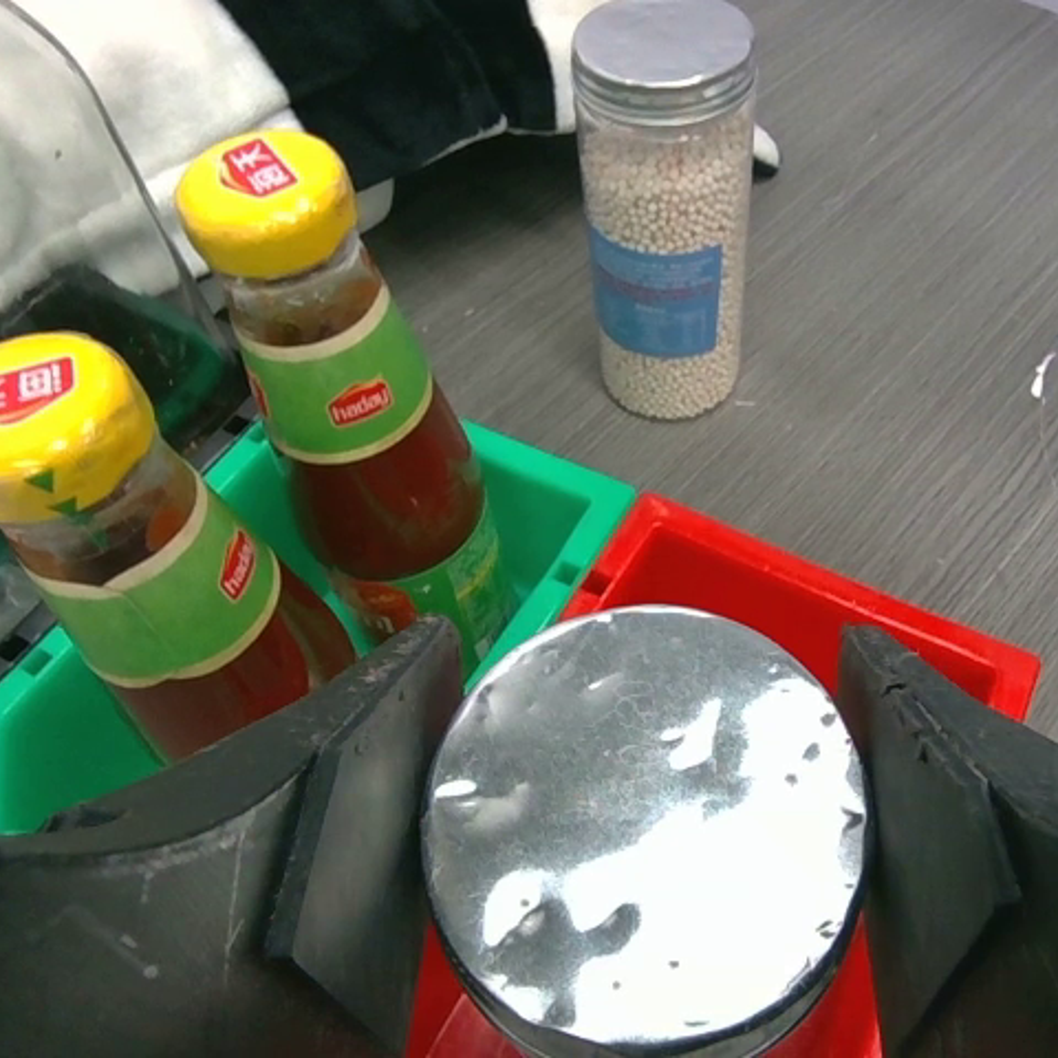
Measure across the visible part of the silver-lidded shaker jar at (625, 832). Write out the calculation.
Real size ≈ 5.5 cm
Edges: (424, 832), (867, 832)
Size in pixels = 867 - 424 = 443 px
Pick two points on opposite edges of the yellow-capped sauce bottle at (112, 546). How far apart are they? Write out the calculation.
Real size ≈ 3.4 cm
Edges: (47, 600), (200, 476)
Size in pixels = sqrt((200 - 47)^2 + (600 - 476)^2) = 197 px
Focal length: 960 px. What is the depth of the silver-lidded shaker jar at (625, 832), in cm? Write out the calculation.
Distance from the camera = focal length * real size / size in pixels = 960 * 5.5 / 443 = 11.9 cm
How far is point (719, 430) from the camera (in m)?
0.40
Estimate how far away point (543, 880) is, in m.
0.11
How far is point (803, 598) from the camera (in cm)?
26.4
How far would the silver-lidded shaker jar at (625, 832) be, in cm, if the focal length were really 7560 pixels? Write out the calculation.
Distance from the camera = focal length * real size / size in pixels = 7560 * 5.5 / 443 = 93.9 cm
